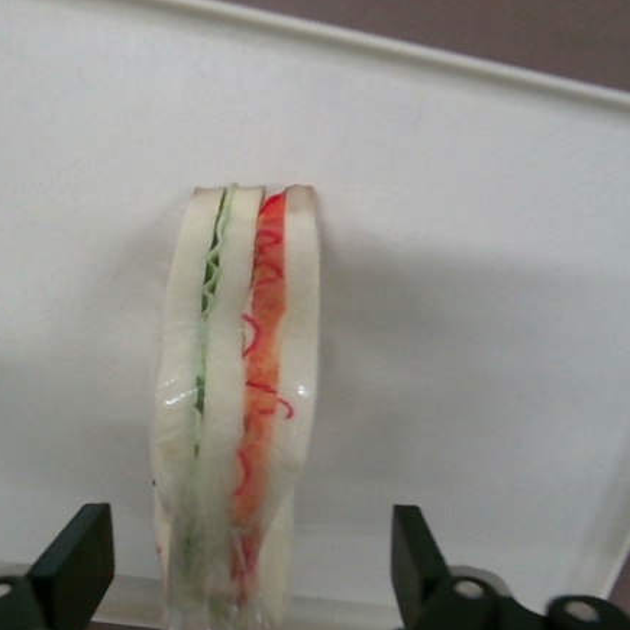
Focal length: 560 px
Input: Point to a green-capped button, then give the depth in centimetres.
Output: This image doesn't seem to have a green-capped button in it.
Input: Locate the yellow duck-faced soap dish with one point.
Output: I don't see the yellow duck-faced soap dish anywhere in the frame.
